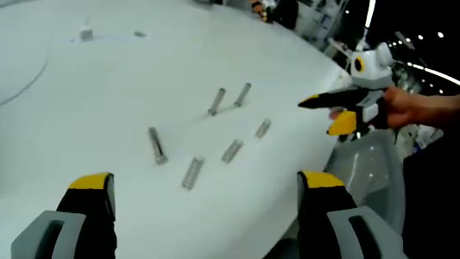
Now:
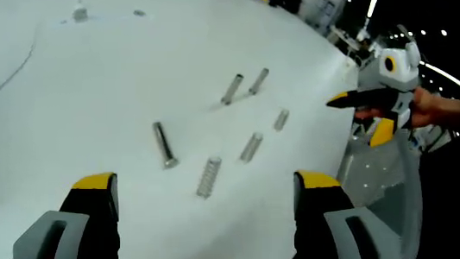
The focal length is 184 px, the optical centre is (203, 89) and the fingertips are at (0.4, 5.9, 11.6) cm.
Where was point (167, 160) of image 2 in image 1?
[159, 157]
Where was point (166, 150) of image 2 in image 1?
[158, 150]
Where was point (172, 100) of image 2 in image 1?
[165, 110]
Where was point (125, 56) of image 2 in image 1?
[127, 73]
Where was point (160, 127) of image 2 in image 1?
[154, 131]
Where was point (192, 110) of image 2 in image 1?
[182, 118]
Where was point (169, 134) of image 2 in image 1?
[162, 137]
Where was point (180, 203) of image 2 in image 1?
[168, 195]
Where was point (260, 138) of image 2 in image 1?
[240, 144]
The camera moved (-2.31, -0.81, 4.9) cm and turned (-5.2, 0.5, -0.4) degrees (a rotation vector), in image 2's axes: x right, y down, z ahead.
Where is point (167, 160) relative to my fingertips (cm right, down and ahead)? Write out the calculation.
Match in image 1: (159, 157)
Lens distortion: too large to triangulate
Estimated depth ≈ 19.3 cm
Right of the camera ≈ -4.0 cm
Down from the camera ≈ 7.9 cm
Offset = (right, down, depth) - fingertips = (-4.0, 7.9, 19.3) - (0.4, 5.9, 11.6) = (-4.4, 2.0, 7.7) cm
Would the fingertips close on that exact spot? no
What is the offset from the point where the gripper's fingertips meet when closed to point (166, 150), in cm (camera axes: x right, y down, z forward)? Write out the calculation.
Match in image 1: (158, 150)
Lens distortion: small
Corrected for the turn = (158, 150) rotated by (5.2, -0.5, 0.4) degrees = (157, 132)
Parallax in y = 132 - 150 = -18 px
Pixels from centre = 132 - 89 = 43 px
Depth = (focal length × move down - pixels from centre × move ahead) / parallax = (184 × (-0.81) - 43 × 4.9) / (-18) = (-149.04 - 210.7) / (-18) = -359.74 / (-18) = 20.0 cm
Right of the camera ≈ -4.3 cm
Down from the camera ≈ 7.0 cm
Offset = (right, down, depth) - fingertips = (-4.3, 7.0, 20.0) - (0.4, 5.9, 11.6) = (-4.7, 1.1, 8.4) cm
Would the fingertips close on that exact spot? no
